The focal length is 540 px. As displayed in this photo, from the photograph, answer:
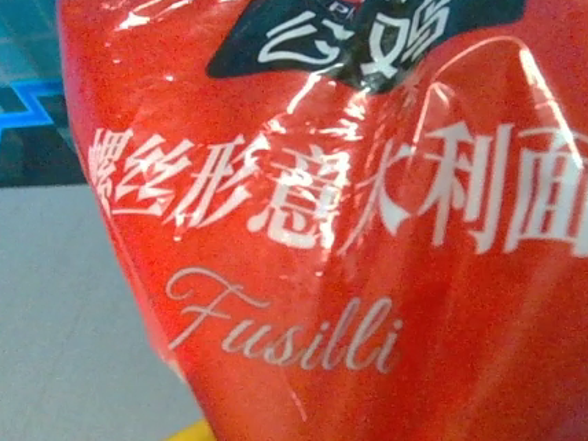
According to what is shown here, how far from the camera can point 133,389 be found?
0.676 feet

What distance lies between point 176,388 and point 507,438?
16.2 cm

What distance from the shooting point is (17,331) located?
23.9cm

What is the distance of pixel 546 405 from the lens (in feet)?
0.194

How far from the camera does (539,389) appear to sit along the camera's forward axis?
59 mm

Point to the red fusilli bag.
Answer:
(436, 220)

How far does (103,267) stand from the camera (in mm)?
251

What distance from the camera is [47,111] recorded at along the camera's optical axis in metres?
0.521

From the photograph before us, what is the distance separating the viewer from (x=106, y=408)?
20.4 centimetres

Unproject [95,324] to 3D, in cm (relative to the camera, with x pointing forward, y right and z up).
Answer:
(23.0, -8.2, -4.3)

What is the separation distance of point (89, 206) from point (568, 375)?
0.260m

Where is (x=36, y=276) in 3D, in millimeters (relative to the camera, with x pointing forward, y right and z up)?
(257, -119, -26)

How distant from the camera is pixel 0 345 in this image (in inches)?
9.29
